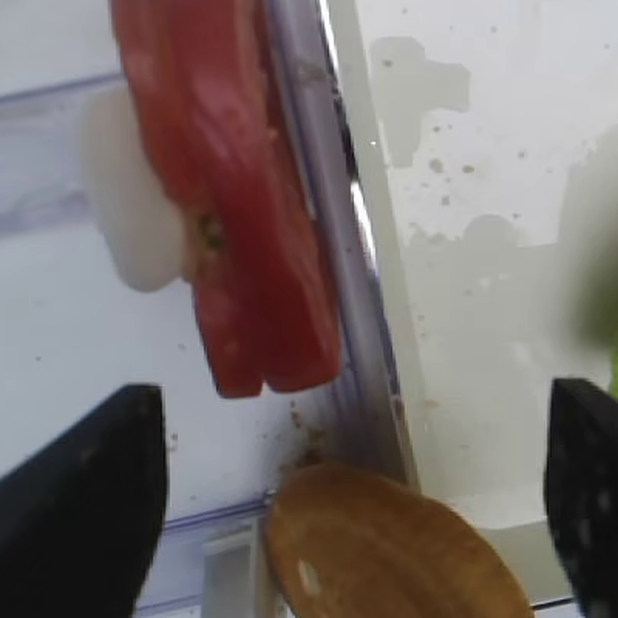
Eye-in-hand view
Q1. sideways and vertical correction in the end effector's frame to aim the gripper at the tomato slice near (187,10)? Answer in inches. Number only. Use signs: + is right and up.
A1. -1.1, 2.5

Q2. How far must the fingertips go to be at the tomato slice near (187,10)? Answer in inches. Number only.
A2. 3.0

